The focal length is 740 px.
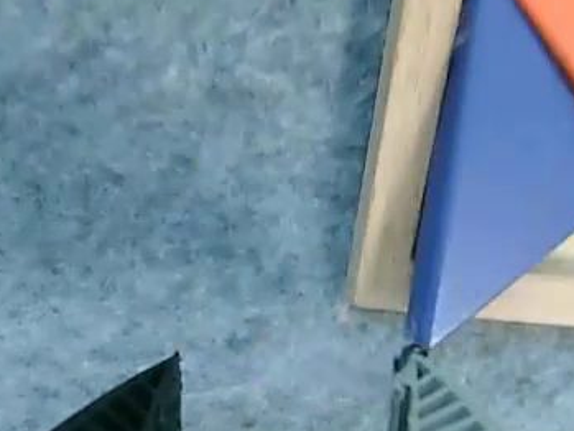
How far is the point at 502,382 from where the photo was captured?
0.519 feet

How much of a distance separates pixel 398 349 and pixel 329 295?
0.75 inches

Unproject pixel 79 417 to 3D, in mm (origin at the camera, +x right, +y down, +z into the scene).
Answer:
(-30, 30, 105)

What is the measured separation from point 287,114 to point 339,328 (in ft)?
0.148

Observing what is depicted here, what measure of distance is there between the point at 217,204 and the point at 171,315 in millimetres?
25

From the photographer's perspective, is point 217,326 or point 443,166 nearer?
point 443,166

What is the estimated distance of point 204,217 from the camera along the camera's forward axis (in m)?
0.143

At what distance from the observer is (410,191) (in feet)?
0.444

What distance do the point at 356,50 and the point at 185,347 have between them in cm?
6.7

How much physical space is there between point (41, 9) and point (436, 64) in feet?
0.225

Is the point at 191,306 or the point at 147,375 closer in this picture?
the point at 147,375

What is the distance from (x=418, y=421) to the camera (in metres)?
0.108

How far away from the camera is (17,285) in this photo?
145 millimetres

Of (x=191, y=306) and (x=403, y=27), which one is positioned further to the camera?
(x=191, y=306)

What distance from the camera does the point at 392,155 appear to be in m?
0.133

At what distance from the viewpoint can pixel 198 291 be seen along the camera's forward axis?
0.484ft

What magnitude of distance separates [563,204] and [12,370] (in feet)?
0.367

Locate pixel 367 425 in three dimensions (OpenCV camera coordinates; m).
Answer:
(0.017, 0.045, 0.159)

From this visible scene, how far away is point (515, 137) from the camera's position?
0.129 metres

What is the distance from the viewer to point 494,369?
0.157m

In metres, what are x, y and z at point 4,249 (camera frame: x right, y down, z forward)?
(-0.056, 0.007, 0.143)
